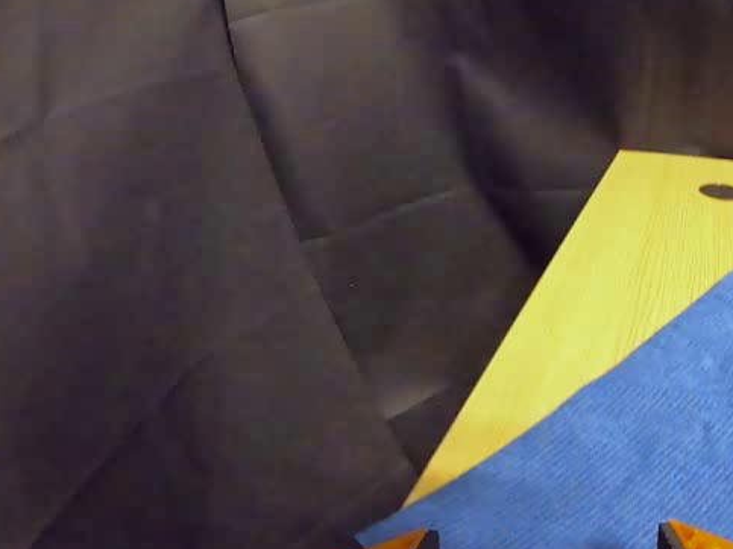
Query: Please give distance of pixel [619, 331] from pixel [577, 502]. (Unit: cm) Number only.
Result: 14.8
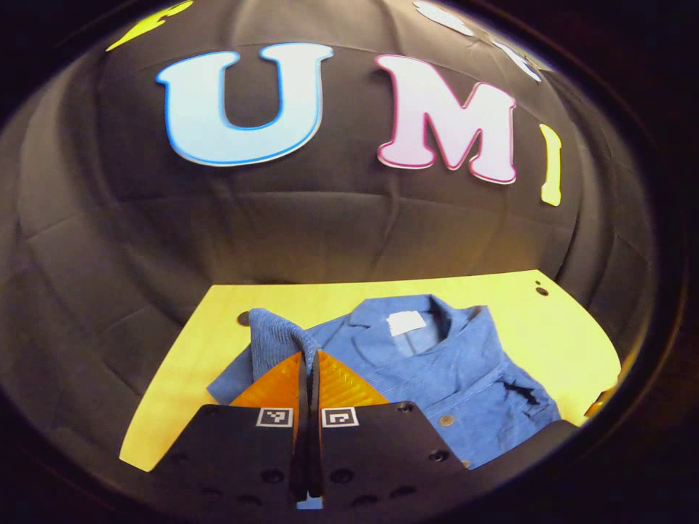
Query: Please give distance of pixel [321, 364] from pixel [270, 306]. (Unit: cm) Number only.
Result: 40.6
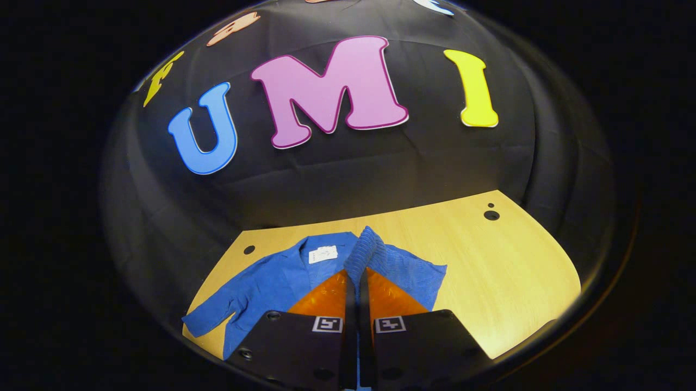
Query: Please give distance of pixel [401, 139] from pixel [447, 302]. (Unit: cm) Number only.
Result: 43.5
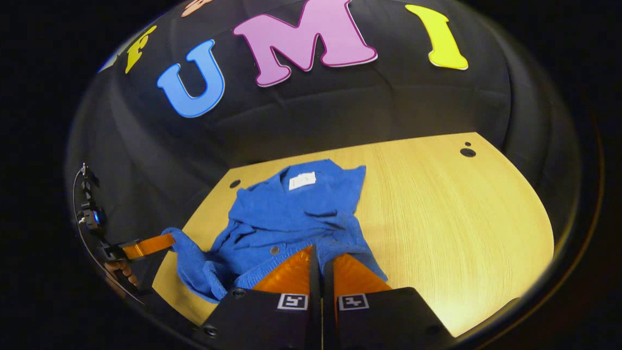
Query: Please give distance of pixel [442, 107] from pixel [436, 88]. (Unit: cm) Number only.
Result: 8.0
